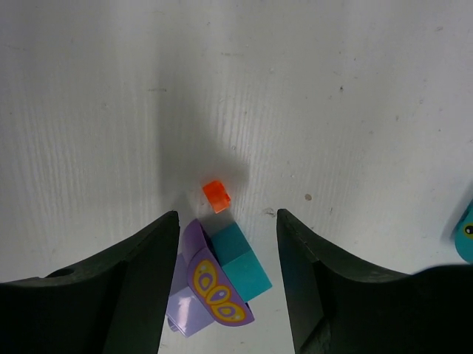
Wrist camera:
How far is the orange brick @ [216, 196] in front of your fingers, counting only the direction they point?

Only counting the approach direction, the orange brick @ [216, 196] is forward of the fingertip plane by 1.9 centimeters.

